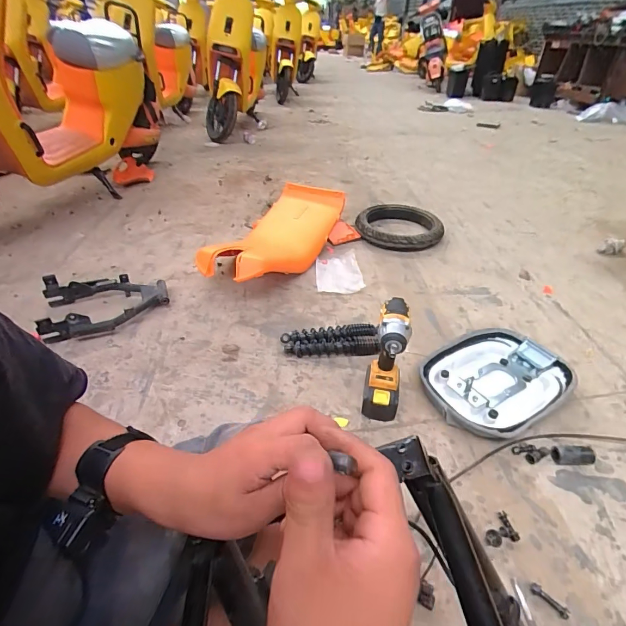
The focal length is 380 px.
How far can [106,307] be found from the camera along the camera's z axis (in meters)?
1.206

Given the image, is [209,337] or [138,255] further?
[138,255]

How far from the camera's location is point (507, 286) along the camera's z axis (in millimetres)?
1350

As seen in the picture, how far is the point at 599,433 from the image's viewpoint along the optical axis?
0.854 m

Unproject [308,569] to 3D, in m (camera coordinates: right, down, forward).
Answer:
(-0.002, 0.120, 0.178)

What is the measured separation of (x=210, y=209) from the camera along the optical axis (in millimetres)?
1786

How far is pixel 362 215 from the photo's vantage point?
162.8cm

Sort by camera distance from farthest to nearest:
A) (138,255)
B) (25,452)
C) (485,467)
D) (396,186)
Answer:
(396,186) → (138,255) → (485,467) → (25,452)

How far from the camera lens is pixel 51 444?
35.2 centimetres

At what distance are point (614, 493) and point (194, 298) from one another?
1.151 metres

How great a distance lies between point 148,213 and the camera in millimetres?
1740

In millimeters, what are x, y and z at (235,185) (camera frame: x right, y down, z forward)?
(-414, -684, 2048)

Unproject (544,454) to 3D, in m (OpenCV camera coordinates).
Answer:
(0.488, 0.298, 0.803)

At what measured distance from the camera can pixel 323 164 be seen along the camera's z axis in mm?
2341

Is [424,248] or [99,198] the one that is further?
[99,198]

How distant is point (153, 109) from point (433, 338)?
1.909m

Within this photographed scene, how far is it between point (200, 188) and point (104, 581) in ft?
6.055

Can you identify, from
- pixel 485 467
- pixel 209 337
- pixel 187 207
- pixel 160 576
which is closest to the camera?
pixel 160 576

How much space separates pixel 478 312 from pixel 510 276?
0.294 meters

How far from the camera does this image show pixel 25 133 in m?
1.370

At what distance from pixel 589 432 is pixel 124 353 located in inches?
45.01

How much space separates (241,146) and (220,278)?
65.49 inches
